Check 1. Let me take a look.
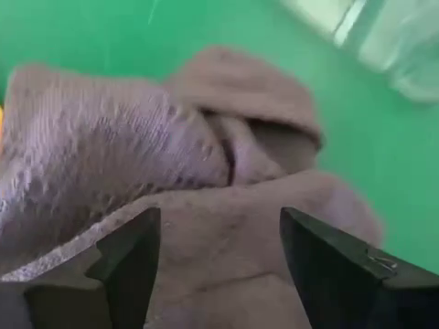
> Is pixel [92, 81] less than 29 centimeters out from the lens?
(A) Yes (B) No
A
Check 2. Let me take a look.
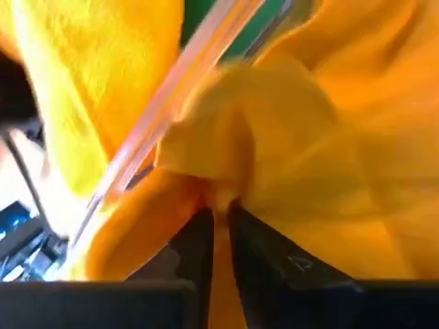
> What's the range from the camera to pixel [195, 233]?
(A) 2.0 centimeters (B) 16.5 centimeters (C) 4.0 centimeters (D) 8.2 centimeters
D
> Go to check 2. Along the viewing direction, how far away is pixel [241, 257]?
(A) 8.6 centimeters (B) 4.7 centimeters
A
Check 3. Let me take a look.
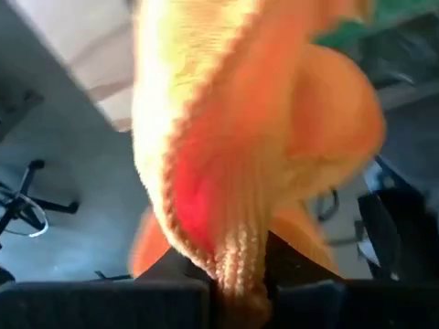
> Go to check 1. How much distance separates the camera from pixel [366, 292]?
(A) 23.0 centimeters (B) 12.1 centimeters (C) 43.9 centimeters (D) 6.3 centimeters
D
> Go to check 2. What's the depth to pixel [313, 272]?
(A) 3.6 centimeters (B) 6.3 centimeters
B
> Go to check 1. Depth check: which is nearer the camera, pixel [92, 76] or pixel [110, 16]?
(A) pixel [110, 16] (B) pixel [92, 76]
B
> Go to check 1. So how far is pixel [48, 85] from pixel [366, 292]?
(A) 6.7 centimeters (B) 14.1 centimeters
B
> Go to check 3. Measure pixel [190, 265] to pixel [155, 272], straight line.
0.8 centimeters.
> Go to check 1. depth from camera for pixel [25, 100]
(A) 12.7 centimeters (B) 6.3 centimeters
A
